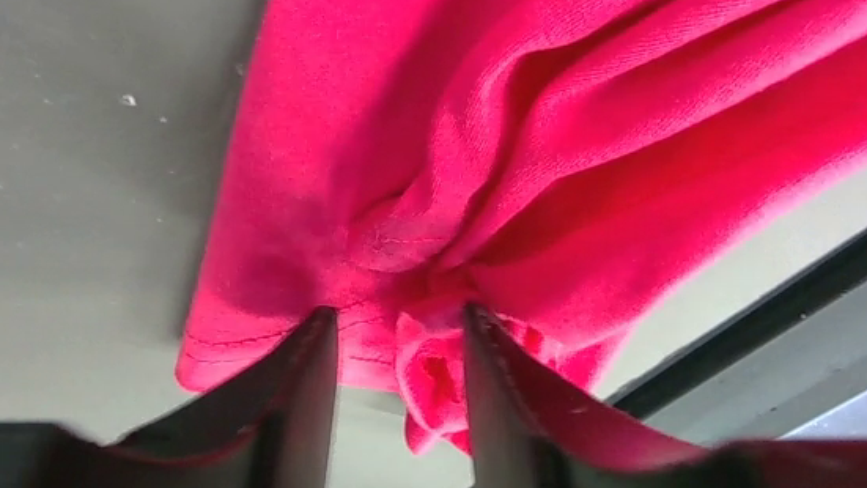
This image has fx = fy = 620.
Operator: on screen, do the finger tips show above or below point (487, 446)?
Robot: above
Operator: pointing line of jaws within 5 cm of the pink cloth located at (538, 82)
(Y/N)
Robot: N
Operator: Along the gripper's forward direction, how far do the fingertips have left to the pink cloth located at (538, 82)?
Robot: 0.5 in
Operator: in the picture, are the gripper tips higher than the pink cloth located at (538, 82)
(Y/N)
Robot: N
